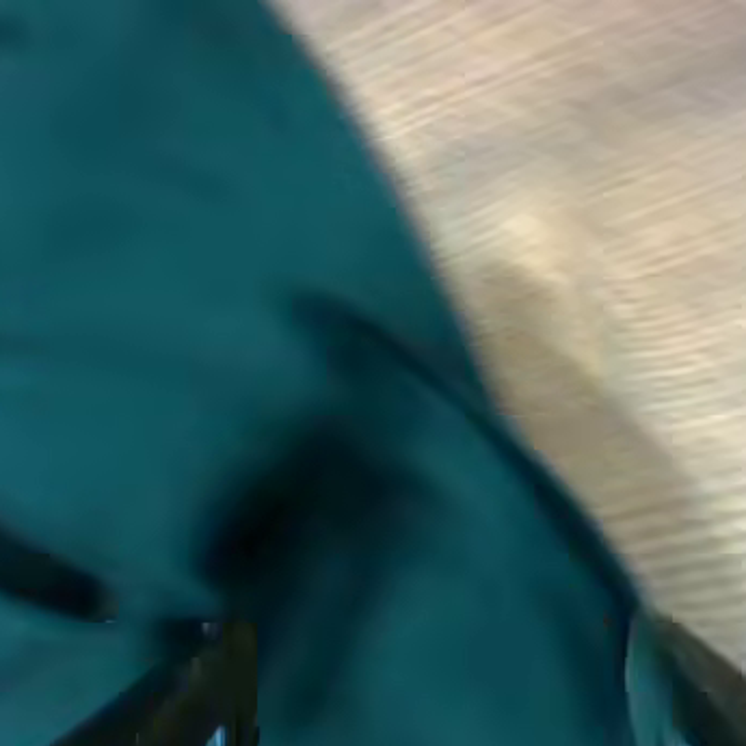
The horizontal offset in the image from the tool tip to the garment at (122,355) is 9 cm to the left.
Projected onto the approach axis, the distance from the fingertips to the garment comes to 11 cm.
